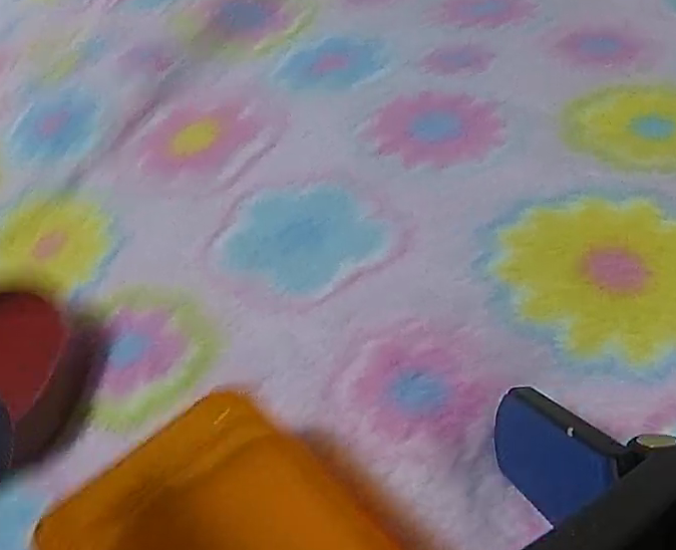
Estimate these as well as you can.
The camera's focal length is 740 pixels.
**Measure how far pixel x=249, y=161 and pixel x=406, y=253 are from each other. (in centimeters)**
8.0 centimeters

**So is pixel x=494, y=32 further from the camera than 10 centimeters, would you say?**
yes

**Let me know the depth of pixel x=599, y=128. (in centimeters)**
21.9 centimeters

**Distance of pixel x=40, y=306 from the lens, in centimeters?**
21.5 centimeters

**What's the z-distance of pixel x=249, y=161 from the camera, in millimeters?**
253 millimeters

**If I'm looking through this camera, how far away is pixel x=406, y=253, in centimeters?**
19.9 centimeters

